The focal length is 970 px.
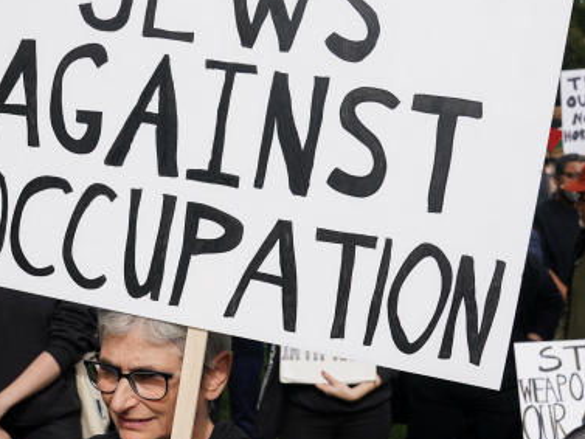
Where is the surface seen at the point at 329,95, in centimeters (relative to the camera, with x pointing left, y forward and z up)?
(-7, 198, 25)

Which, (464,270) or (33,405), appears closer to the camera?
(464,270)

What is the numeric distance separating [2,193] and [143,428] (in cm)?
63

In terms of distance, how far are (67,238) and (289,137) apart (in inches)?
20.7

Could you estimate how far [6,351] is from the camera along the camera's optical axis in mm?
3972

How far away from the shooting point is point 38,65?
2.12 meters

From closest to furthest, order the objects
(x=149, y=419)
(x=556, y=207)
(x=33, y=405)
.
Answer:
(x=149, y=419), (x=33, y=405), (x=556, y=207)

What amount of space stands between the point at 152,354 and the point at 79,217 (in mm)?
340

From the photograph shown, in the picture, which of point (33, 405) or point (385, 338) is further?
point (33, 405)

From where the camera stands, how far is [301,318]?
2.00m

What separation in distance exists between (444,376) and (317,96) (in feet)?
2.06

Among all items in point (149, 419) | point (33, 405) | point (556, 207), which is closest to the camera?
point (149, 419)

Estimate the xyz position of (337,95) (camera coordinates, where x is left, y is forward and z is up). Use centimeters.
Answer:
(-9, 198, 25)

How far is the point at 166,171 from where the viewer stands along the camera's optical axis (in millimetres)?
2029

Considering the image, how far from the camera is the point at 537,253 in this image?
621cm

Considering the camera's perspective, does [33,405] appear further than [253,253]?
Yes

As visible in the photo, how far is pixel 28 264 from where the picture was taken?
2106 millimetres

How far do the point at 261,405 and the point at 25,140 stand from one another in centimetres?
272

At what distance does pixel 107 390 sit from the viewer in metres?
1.98

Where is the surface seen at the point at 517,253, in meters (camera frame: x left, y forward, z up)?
(-0.43, 1.93, -0.07)

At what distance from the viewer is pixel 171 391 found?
1.97m

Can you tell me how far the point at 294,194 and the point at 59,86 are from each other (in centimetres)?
58

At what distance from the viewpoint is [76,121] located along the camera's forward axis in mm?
2097
